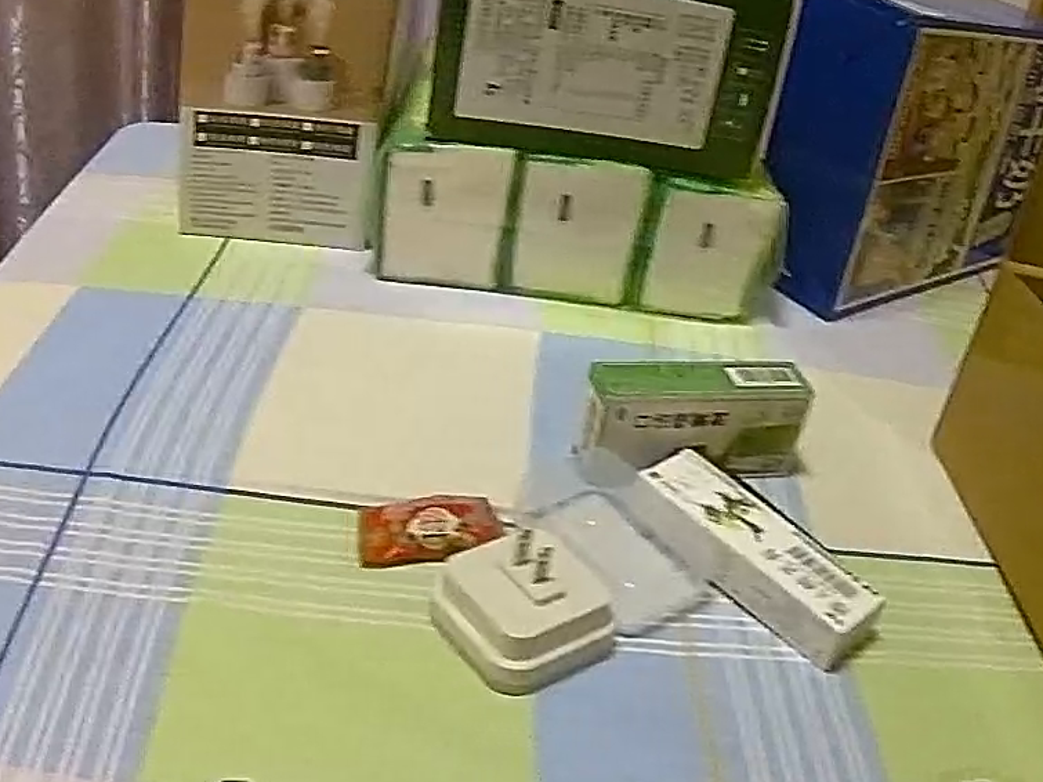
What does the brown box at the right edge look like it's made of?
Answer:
Cardboard
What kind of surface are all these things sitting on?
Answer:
A table with a checked cloth
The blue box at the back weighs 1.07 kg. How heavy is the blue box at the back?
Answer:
1.07 kg
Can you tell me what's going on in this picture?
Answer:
Several boxes and packages, a small red packet and a white square object with rounded corners are spread out on a blue, green and cream checked cloth.
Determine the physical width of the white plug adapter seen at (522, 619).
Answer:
0.069 meters
